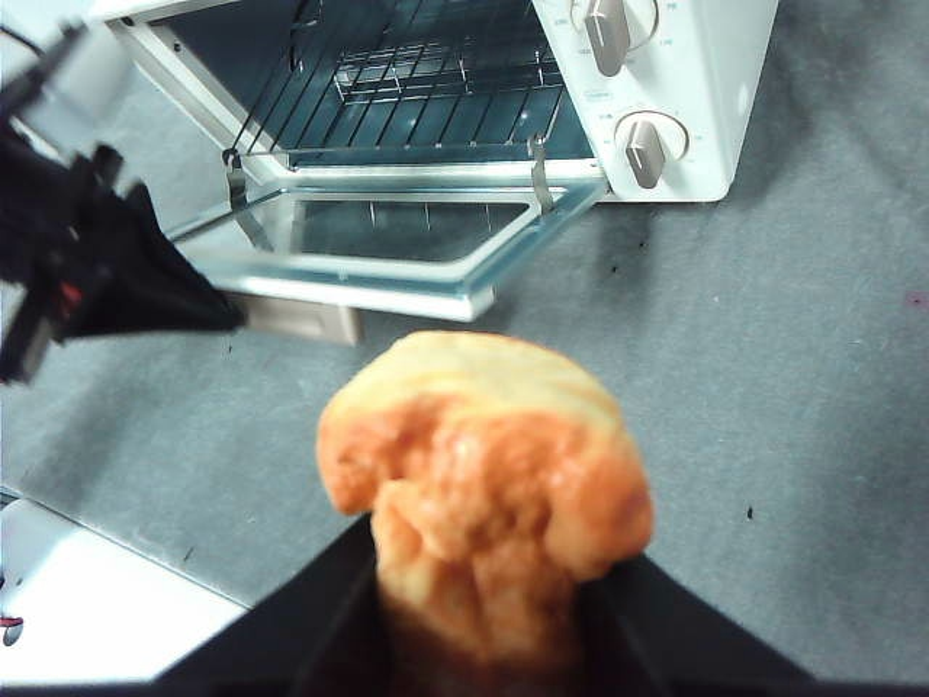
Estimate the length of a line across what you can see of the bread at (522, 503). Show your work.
Physical span ≈ 3.7 cm
Opposite edges: (376, 552), (642, 464)
Apparent span = sqrt((642 - 376)^2 + (552 - 464)^2) = 280 px
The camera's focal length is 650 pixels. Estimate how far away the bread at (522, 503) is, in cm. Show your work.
Depth = focal length * physical span / apparent span = 650 * 3.7 / 280 = 8.6 cm
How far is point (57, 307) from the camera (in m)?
0.325
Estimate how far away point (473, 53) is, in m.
0.528
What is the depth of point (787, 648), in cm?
27.5
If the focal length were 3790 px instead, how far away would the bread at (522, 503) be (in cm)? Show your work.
Depth = focal length * physical span / apparent span = 3790 * 3.7 / 280 = 50.1 cm
